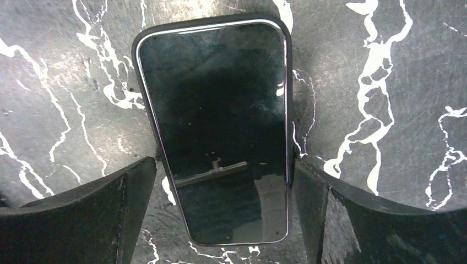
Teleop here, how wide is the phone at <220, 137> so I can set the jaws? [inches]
About 3.0 in.

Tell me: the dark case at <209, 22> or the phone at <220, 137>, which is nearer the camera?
The dark case.

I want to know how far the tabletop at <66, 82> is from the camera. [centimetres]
About 13.3 cm.

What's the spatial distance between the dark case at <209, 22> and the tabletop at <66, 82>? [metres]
About 0.090 m.

